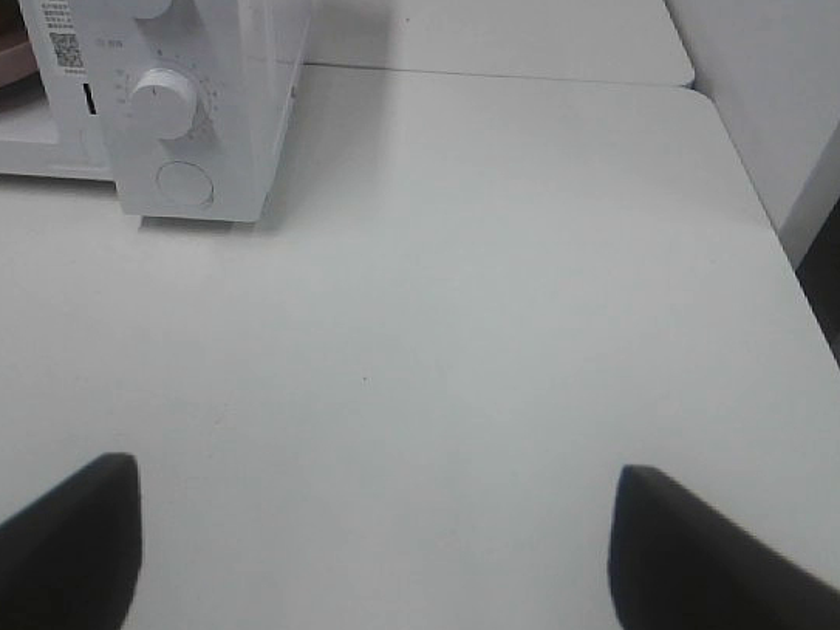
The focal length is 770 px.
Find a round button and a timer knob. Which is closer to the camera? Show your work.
Round button: at (184, 184), depth ~ 49.8 cm
Timer knob: at (163, 96), depth ~ 43.6 cm
Comparison: 43.6 < 49.8
Answer: timer knob
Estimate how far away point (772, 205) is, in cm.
57.3
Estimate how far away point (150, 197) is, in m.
0.508
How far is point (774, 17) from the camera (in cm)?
58.7
